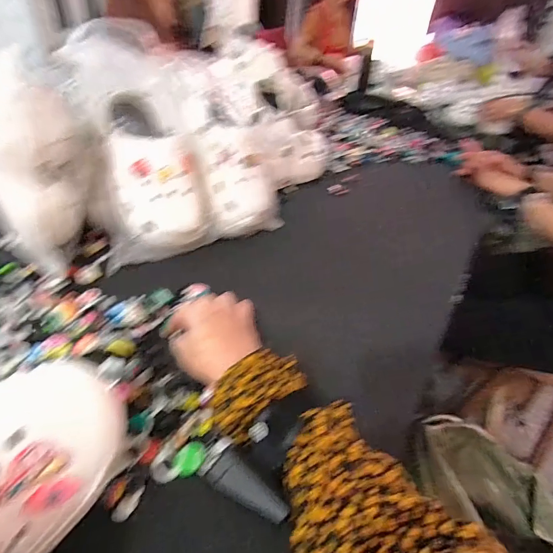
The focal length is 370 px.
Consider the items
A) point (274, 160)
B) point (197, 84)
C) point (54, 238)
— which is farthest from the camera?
point (274, 160)

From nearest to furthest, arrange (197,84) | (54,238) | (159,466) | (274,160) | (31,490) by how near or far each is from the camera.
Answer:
(31,490) < (159,466) < (54,238) < (197,84) < (274,160)

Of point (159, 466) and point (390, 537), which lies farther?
point (159, 466)

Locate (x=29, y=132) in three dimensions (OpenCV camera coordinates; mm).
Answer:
(-279, -163, 413)

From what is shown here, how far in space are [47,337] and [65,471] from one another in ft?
0.749

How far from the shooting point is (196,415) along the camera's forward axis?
0.344 m

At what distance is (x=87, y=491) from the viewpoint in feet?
0.809

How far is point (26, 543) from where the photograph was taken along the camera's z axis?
0.714 ft

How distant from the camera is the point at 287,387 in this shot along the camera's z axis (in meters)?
0.314

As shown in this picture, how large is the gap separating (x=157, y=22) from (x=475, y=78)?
168.4cm

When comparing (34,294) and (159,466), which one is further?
(34,294)

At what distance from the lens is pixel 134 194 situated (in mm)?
511

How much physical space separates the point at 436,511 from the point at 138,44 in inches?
26.54

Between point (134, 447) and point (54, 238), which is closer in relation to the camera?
point (134, 447)

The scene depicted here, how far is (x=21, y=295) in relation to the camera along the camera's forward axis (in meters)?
0.448

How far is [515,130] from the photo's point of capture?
5.412 ft

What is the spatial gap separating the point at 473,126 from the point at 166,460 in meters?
1.999

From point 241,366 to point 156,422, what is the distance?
9.9cm

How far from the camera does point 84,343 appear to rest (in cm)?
40.9

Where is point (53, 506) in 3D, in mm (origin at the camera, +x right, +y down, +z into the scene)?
(-139, 144, 228)

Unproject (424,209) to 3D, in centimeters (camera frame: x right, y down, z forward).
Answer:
(46.3, -21.1, 114.5)

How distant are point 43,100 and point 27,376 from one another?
32.4 cm

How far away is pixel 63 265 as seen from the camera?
1.577 ft
